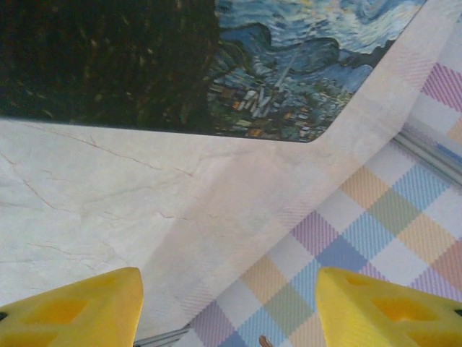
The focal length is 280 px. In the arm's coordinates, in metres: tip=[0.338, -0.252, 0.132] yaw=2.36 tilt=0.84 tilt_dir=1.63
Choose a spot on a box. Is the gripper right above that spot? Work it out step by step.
Box: at (216, 66)
Going straight down, the gripper lands at: (84, 102)
Offset right in the image ≈ 0.026 m
Offset up in the image ≈ 0.050 m
Image right, in the arm's axes = (cos(yaw), sin(yaw)) = (cos(2.36), sin(2.36)) = (-0.710, 0.704)
Image up, in the arm's axes = (-sin(yaw), cos(yaw)) = (-0.704, -0.710)
Move = offset right * image right + offset up * image up = 0.026 * (-0.710, 0.704) + 0.050 * (-0.704, -0.710) = (-0.054, -0.017) m
Target = tip + move = (0.338, -0.252) + (-0.054, -0.017) = (0.284, -0.269) m
Length of the move = sqrt((-0.054)^2 + (-0.017)^2) = 0.057 m
Lined up (within 0.02 m)? 0.057 >= 0.02, so no
